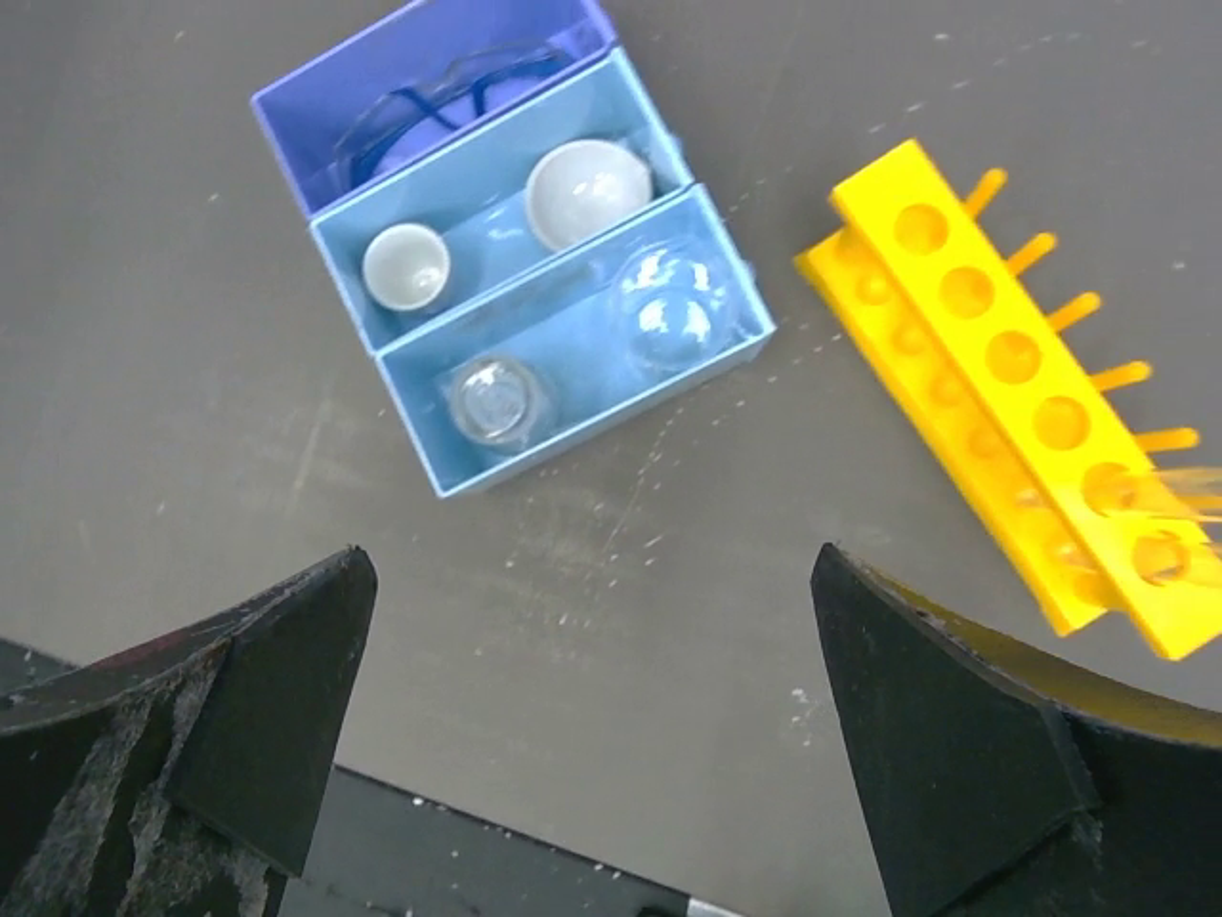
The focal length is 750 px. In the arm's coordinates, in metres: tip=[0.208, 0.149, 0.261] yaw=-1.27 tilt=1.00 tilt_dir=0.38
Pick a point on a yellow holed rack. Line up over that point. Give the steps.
Yellow holed rack: at (1024, 430)
Where the gripper would land: (653, 561)
Error right in the image ≈ 0.153 m
Error up in the image ≈ 0.053 m
Image right, in the arm's axes = (cos(yaw), sin(yaw)) = (cos(-1.27), sin(-1.27)) = (0.296, -0.955)
Image up, in the arm's axes = (-sin(yaw), cos(yaw)) = (0.955, 0.296)
Move = error right * image right + error up * image up = 0.153 * (0.296, -0.955) + 0.053 * (0.955, 0.296) = (0.096, -0.130) m
New position = tip + move = (0.208, 0.149) + (0.096, -0.130) = (0.304, 0.019) m
Distance to move = sqrt(0.096^2 + (-0.130)^2) = 0.162 m
Lined up before moving (within 0.02 m)? 0.162 >= 0.02, so no
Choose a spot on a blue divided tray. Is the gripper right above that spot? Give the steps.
Blue divided tray: at (554, 319)
Where the gripper would land: (653, 561)
Error right in the image ≈ -0.054 m
Error up in the image ≈ 0.131 m
Image right, in the arm's axes = (cos(yaw), sin(yaw)) = (cos(-1.27), sin(-1.27)) = (0.296, -0.955)
Image up, in the arm's axes = (-sin(yaw), cos(yaw)) = (0.955, 0.296)
Move = error right * image right + error up * image up = -0.054 * (0.296, -0.955) + 0.131 * (0.955, 0.296) = (0.109, 0.090) m
New position = tip + move = (0.208, 0.149) + (0.109, 0.090) = (0.317, 0.239) m
Distance to move = sqrt(0.109^2 + 0.090^2) = 0.141 m
Lined up (within 0.02 m)? 0.141 >= 0.02, so no
